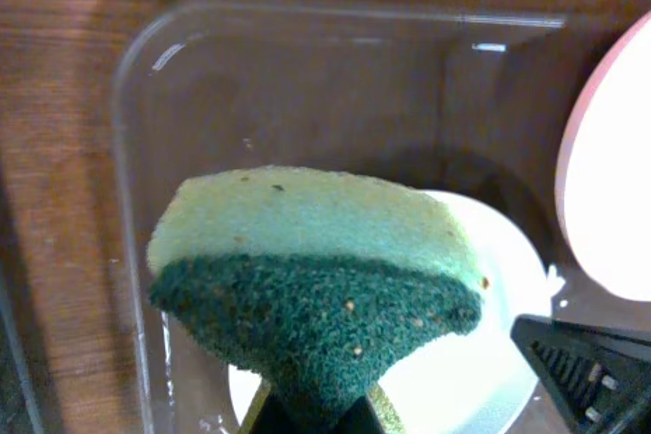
Hey, how wide's the sponge at (312, 262)?
[A] 4.5 cm
[B] 7.8 cm
[C] 13.6 cm
[A]
distance the plate at (458, 388) and the sponge at (312, 262)
[A] 16.7 cm
[B] 39.9 cm
[C] 25.8 cm
[D] 10.8 cm
[C]
Can you tell me whether the plate at (458, 388) or the sponge at (312, 262) is closer to the camera?
[A] the plate
[B] the sponge
[B]
